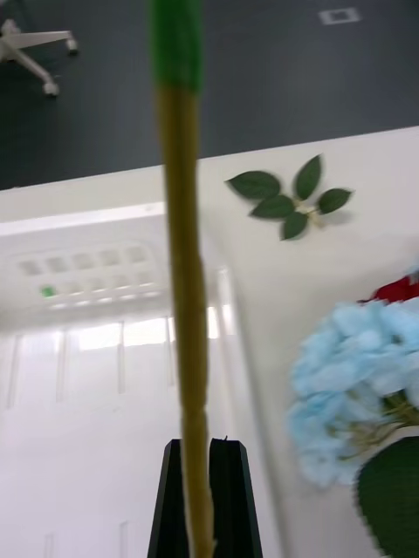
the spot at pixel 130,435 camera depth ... 31.3 cm.
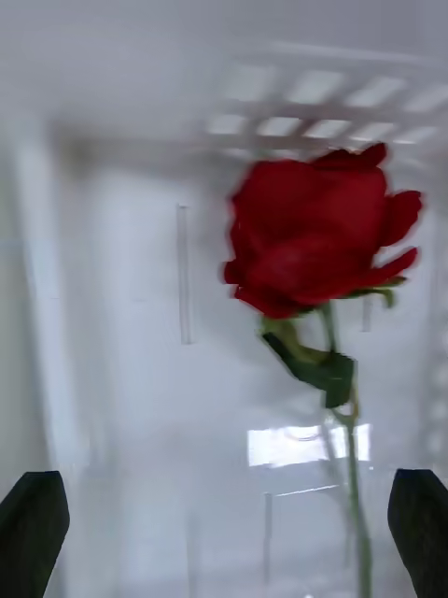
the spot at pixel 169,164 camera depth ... 18.6 cm.
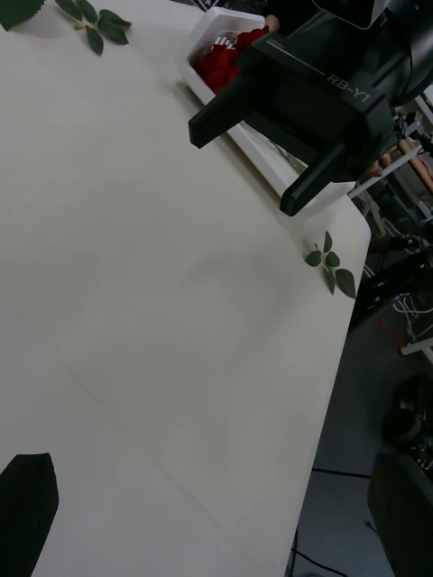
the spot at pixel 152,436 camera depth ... 29.9 cm.
